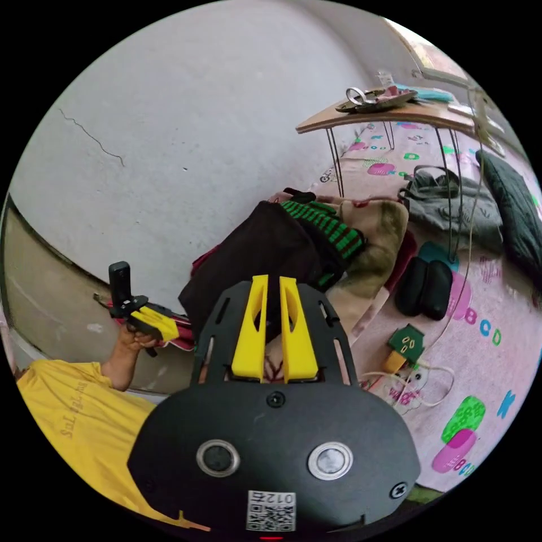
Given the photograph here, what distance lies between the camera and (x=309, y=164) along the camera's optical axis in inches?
32.61

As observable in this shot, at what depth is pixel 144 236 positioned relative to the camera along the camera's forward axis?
56.3cm

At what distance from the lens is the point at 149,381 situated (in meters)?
1.24

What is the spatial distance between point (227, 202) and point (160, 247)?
38.7 cm

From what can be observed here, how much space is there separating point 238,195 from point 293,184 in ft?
1.15

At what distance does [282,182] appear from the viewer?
80.4cm

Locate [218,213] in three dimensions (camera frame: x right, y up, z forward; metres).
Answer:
(-0.248, 0.301, 0.710)

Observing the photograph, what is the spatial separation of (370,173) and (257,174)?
2.095 ft

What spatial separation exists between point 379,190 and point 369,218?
474mm

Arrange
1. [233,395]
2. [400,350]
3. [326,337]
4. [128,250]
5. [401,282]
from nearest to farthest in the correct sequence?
[233,395] < [326,337] < [400,350] < [401,282] < [128,250]

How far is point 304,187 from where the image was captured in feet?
2.92

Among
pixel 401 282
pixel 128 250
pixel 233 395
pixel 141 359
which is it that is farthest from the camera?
pixel 141 359

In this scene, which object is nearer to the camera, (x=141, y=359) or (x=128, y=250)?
(x=128, y=250)

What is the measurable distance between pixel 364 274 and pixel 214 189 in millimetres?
690

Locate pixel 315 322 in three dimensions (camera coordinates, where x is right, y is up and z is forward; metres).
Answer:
(0.024, -0.025, 0.080)

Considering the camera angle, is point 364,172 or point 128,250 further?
point 364,172

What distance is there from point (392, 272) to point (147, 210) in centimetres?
91.7

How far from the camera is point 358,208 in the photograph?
36.6 centimetres

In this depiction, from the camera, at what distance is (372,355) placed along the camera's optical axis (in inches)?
13.98

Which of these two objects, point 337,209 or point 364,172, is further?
point 364,172

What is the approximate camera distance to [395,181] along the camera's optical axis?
0.55 metres

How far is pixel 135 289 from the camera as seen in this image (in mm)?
625

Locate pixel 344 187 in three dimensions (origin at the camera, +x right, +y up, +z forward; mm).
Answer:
(416, 495, 754)
